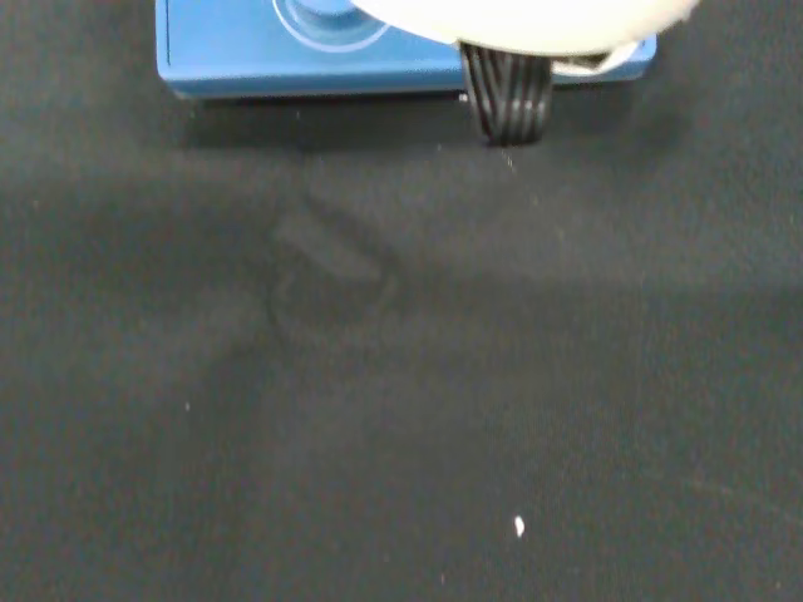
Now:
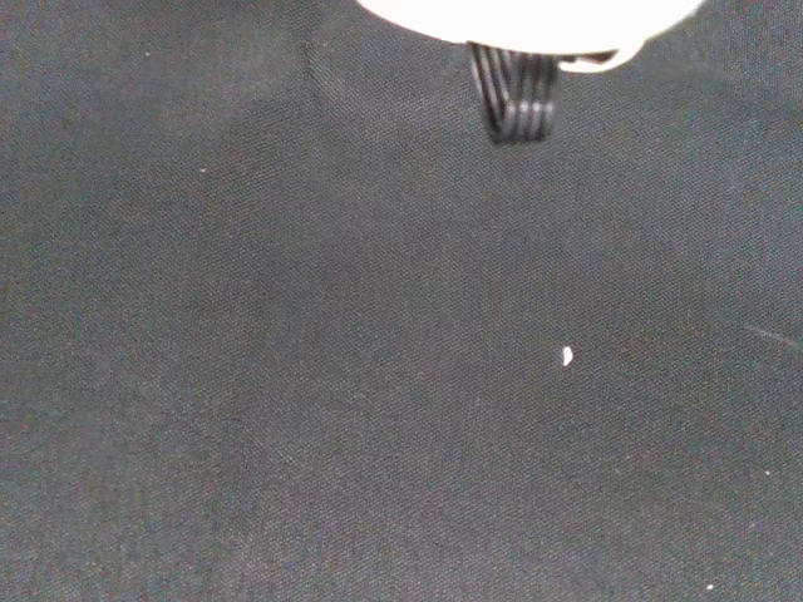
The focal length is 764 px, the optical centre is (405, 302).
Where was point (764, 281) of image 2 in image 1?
[684, 435]
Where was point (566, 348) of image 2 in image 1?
[517, 517]
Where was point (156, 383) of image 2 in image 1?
[148, 598]
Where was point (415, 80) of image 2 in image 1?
[358, 312]
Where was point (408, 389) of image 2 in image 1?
[376, 575]
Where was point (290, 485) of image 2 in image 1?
out of view
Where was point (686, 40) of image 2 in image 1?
[573, 253]
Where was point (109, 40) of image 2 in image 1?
[113, 318]
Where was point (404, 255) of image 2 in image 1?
[362, 453]
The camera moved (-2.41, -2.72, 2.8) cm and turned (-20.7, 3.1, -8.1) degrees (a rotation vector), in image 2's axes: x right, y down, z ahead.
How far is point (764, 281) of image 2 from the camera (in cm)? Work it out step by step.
Same point in image 1: (684, 435)
Lens distortion: small
Without the rotation = (684, 435) rotated by (20.7, -3.1, 8.1) degrees = (635, 192)
Shift in x = 635 - 764 = -129 px
Pixels from centre = 635 - 405 = 230 px
Depth = (focal length * move right - pixels from centre * move ahead) / shift = (764 * (-2.41) - 230 * 2.8) / (-129) = (-1841.24 - 644) / (-129) = -2485.24 / (-129) = 19.3 cm
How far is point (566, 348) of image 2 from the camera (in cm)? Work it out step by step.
Same point in image 1: (517, 517)
Lens distortion: small
Without the rotation = (517, 517) rotated by (20.7, -3.1, 8.1) degrees = (461, 246)
Shift in x = 461 - 566 = -105 px
Pixels from centre = 461 - 405 = 56 px
Depth = (focal length * move right - pixels from centre * move ahead) / shift = (764 * (-2.41) - 56 * 2.8) / (-105) = (-1841.24 - 156.8) / (-105) = -1998.04 / (-105) = 19.0 cm
